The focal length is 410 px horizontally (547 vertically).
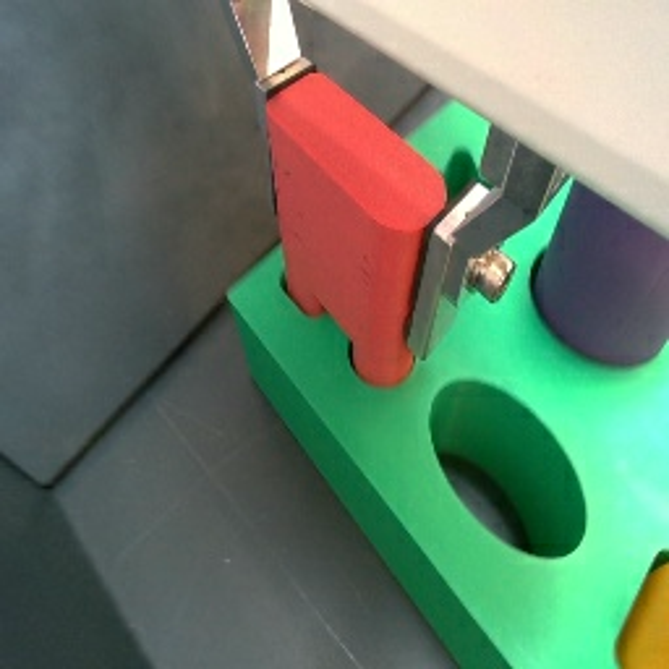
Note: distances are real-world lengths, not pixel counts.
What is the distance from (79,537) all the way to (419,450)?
0.16m

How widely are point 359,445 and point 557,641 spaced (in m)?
0.07

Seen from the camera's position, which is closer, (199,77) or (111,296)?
(111,296)

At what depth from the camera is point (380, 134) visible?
0.13 metres

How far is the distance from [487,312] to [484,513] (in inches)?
2.66

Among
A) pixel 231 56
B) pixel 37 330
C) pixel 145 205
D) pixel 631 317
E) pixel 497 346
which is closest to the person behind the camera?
pixel 631 317

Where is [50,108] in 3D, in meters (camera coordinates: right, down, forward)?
(-0.132, -0.082, 0.193)

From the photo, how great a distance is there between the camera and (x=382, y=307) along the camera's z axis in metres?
0.13

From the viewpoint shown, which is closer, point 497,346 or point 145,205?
point 497,346

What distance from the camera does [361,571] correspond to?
0.567ft

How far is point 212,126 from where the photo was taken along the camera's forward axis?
0.770ft

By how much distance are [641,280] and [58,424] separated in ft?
0.79

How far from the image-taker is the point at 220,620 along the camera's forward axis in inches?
6.58

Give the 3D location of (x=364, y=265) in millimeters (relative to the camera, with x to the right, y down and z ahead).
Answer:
(12, -17, 128)

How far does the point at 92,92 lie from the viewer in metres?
0.20

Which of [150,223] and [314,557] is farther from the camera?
[150,223]

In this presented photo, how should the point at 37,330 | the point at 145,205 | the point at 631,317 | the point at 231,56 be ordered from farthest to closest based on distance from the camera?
the point at 231,56
the point at 145,205
the point at 37,330
the point at 631,317

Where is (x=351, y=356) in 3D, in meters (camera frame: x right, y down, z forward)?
(0.010, 0.006, 0.170)

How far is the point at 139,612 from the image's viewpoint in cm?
17.0

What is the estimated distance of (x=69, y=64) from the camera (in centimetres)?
19.7

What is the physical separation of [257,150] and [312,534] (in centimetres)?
17.0

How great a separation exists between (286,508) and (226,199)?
13.6 centimetres

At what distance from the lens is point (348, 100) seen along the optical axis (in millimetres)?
138
